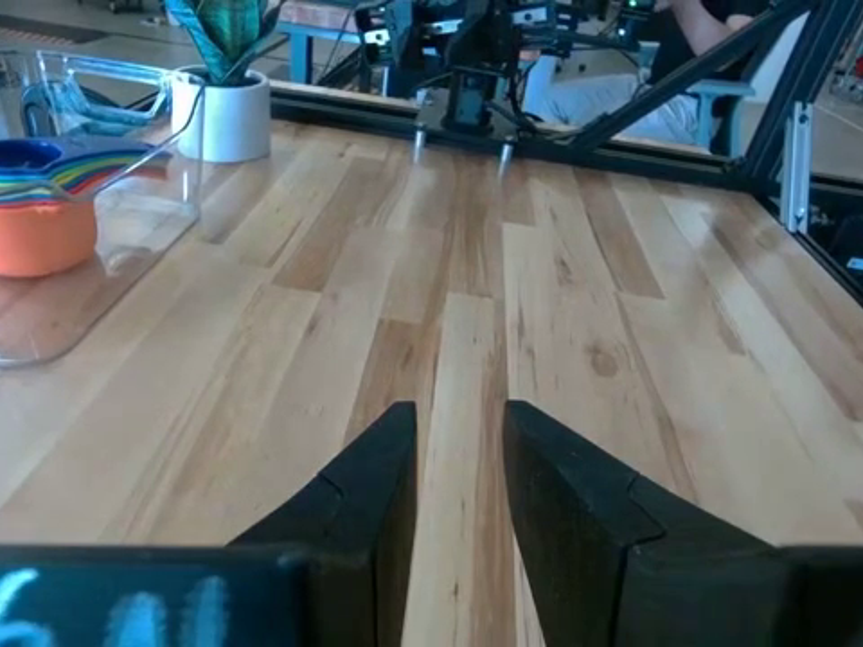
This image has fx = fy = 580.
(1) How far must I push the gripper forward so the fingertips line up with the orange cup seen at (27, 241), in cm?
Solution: Along the gripper's pointing direction, the orange cup seen at (27, 241) lies ahead of the fingertips by 26.3 cm.
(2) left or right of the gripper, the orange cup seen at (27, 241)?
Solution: With the gripper as reference, the orange cup seen at (27, 241) sits to the left.
